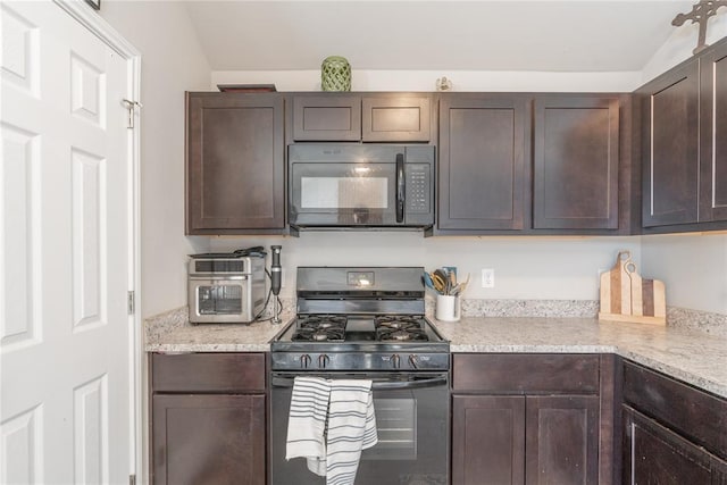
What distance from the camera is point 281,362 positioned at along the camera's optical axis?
1.52 m

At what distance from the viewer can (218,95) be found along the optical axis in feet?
6.05

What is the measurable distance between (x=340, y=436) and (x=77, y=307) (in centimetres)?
107

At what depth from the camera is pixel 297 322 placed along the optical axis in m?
1.97

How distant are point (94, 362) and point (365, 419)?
104cm

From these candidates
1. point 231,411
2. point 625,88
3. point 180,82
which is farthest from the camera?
point 625,88

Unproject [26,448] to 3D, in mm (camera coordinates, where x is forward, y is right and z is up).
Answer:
(992, -975, -595)

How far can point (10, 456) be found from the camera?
950 mm

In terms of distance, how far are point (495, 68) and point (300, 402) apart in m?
2.19

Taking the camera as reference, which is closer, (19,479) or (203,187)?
(19,479)

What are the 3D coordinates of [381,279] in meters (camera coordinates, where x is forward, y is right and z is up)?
(2.13, 0.11, -0.23)

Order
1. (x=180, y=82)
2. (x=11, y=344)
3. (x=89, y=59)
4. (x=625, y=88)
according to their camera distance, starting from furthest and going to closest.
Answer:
(x=625, y=88)
(x=180, y=82)
(x=89, y=59)
(x=11, y=344)

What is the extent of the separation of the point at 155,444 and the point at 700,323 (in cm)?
268

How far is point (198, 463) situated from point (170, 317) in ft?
2.19

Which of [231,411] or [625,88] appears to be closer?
[231,411]

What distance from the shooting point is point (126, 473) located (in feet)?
4.65

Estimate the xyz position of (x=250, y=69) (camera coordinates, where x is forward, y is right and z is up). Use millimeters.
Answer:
(2166, -715, 1092)

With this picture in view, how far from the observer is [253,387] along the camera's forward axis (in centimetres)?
151

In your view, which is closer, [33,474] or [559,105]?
[33,474]

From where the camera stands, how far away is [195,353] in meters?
1.51

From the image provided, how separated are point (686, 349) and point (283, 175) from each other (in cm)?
201

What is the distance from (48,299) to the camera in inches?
41.4

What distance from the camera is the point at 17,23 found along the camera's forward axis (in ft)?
3.17
